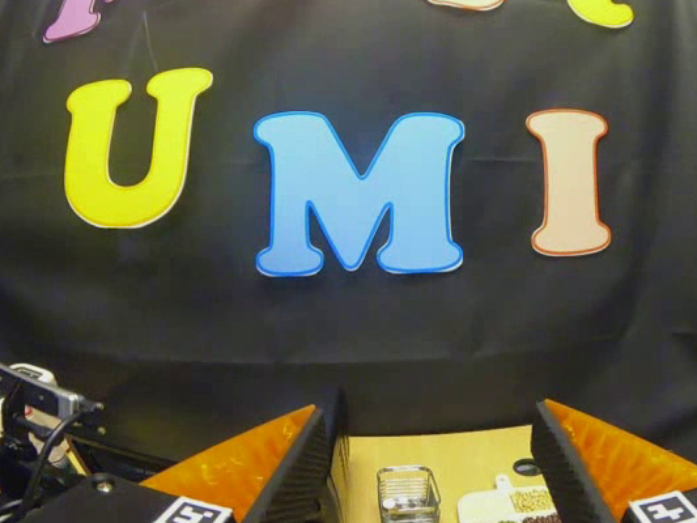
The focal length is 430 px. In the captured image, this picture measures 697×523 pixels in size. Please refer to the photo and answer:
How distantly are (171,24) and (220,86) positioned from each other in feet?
0.669

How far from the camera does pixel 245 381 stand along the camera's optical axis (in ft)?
2.394

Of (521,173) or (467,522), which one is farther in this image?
(521,173)

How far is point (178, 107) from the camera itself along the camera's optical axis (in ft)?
2.165

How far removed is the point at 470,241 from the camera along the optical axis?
690 mm

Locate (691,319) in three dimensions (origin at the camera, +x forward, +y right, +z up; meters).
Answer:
(0.639, 0.687, -0.152)

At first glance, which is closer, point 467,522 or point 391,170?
point 467,522

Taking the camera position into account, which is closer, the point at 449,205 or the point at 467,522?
the point at 467,522

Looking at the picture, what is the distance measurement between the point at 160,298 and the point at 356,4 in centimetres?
70.2

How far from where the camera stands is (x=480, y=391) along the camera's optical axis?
714 millimetres

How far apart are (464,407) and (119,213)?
2.452 feet

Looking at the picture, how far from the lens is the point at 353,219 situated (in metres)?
0.693

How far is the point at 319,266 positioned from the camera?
70.4 cm

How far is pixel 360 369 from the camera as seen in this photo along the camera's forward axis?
2.363 feet

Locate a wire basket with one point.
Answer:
(408,504)

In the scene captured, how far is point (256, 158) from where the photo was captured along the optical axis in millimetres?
679

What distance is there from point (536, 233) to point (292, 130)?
472 mm

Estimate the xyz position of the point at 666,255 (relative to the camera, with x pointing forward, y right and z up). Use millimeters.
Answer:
(652, 618, 4)
